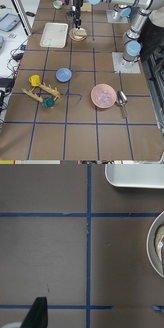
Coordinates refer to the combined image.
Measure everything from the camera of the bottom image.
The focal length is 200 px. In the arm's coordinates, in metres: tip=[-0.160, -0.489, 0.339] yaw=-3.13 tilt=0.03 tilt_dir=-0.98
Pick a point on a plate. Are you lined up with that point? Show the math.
Plate: at (152, 247)
Where the gripper would land: (98, 242)
Offset right in the image ~ 0.135 m
Offset up in the image ~ -0.014 m
Image right, in the arm's axes = (cos(yaw), sin(yaw)) = (cos(-3.13), sin(-3.13)) = (-1.000, -0.012)
Image up, in the arm's axes = (-sin(yaw), cos(yaw)) = (0.012, -1.000)
Move = offset right * image right + offset up * image up = 0.135 * (-1.000, -0.012) + (-0.014) * (0.012, -1.000) = (-0.135, 0.012) m
Goal = tip + move = (-0.160, -0.489) + (-0.135, 0.012) = (-0.295, -0.477) m
Length of the move = sqrt((-0.135)**2 + 0.012**2) = 0.136 m
Lined up (within 0.02 m)? 0.136 >= 0.02, so no
